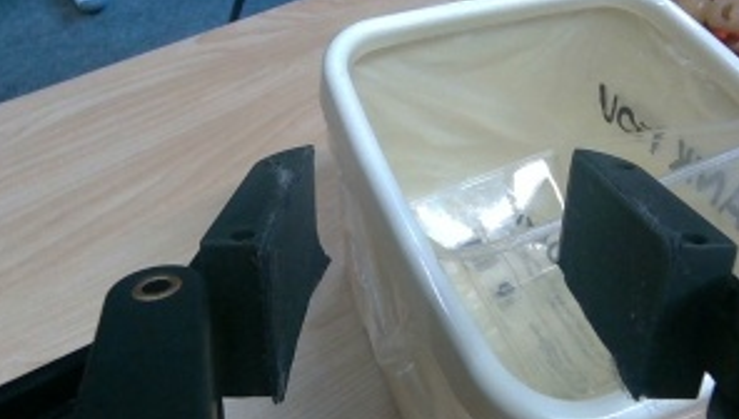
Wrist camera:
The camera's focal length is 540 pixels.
Can the camera see the cream square container right now? (yes/no)
Answer:
Yes
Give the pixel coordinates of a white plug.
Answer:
Not visible
What depth does the camera see pixel 657,305 at?
Answer:
About 7.5 centimeters
